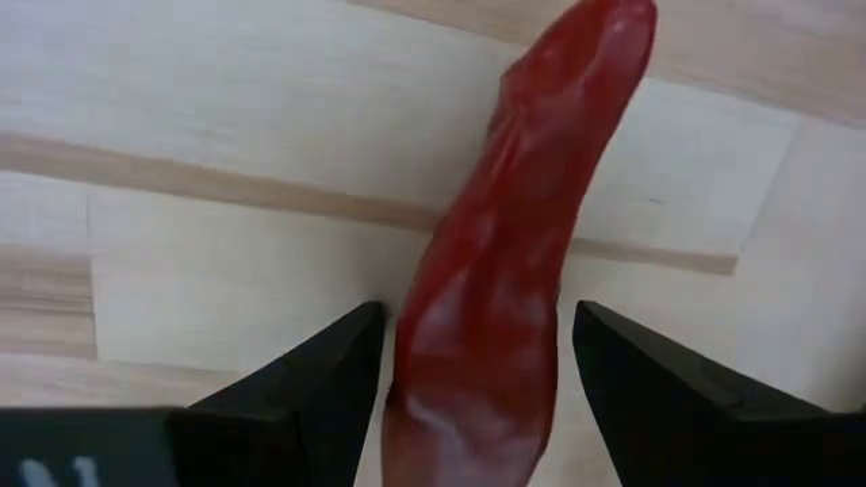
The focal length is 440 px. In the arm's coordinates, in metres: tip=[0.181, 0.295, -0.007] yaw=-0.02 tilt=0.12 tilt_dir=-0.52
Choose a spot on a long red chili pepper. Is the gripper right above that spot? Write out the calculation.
Long red chili pepper: pixel (521, 271)
Where the gripper would land: (475, 319)
Offset right in the picture ≈ 0.005 m
Offset up in the picture ≈ 0.023 m
Picture right, in the arm's axes = (cos(yaw), sin(yaw)) = (cos(-0.02), sin(-0.02)) = (1.000, -0.020)
Picture up, in the arm's axes = (-sin(yaw), cos(yaw)) = (0.020, 1.000)
Move = offset right × picture right + offset up × picture up = 0.005 × (1.000, -0.020) + 0.023 × (0.020, 1.000) = (0.005, 0.023) m
New position = tip + move = (0.181, 0.295) + (0.005, 0.023) = (0.186, 0.318) m
Distance to move = √(0.005² + 0.023²) = 0.024 m
Lined up (within 0.02 m)? 0.024 ≥ 0.02, so no
